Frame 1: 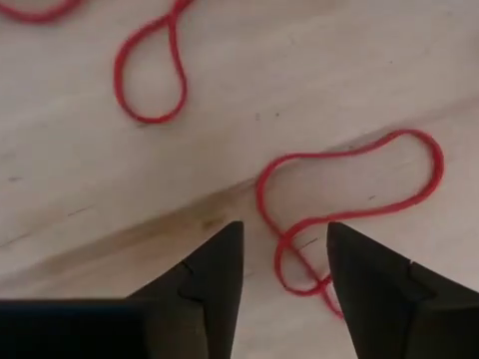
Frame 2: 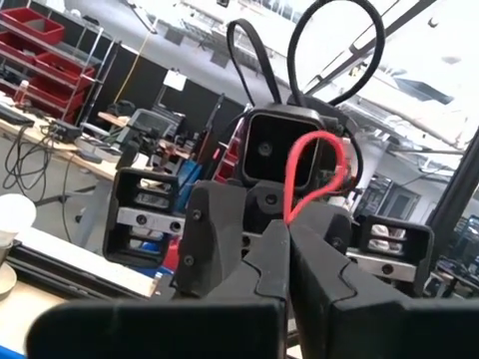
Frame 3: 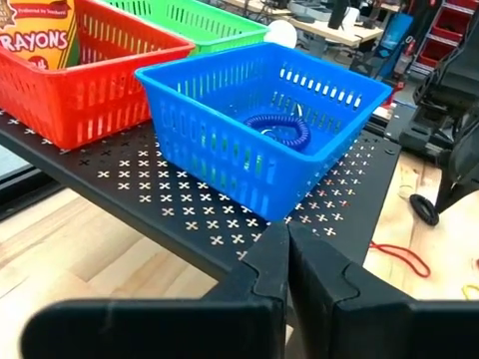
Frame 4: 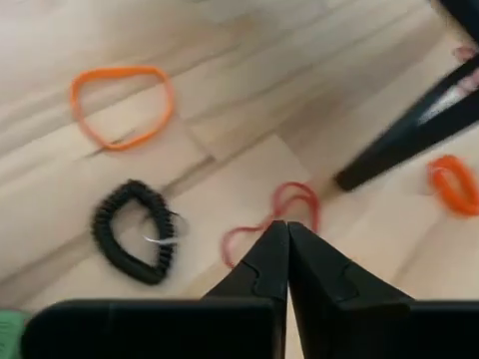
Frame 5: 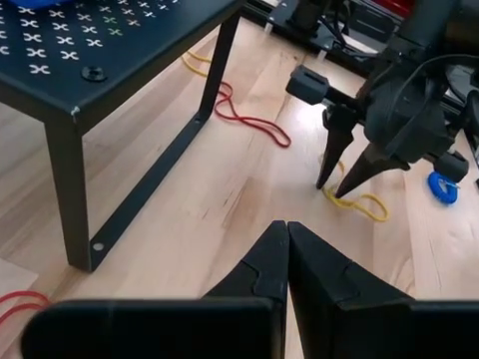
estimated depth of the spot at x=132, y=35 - 16 cm
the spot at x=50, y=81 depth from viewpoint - 12 cm
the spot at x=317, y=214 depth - 31 cm
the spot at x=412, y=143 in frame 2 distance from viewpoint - 441 cm
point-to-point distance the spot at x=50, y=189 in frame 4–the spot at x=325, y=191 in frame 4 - 17 cm
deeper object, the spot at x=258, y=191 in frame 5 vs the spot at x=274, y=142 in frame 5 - The spot at x=274, y=142 in frame 5
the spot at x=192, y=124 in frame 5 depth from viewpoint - 34 cm
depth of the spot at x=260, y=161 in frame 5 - 34 cm
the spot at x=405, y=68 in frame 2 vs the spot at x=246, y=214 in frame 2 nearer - The spot at x=246, y=214 in frame 2
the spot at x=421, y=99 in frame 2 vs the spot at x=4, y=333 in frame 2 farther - The spot at x=421, y=99 in frame 2
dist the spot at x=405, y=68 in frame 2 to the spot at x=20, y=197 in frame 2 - 433 cm
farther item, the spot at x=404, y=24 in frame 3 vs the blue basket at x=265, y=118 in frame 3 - The spot at x=404, y=24 in frame 3
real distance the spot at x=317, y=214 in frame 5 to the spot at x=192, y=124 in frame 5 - 16 cm
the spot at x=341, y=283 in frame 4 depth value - 6 cm
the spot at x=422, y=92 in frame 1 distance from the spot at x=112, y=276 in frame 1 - 13 cm
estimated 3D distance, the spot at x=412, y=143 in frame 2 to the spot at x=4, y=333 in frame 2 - 488 cm
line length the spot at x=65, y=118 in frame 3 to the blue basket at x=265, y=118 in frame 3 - 14 cm
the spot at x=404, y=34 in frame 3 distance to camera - 314 cm
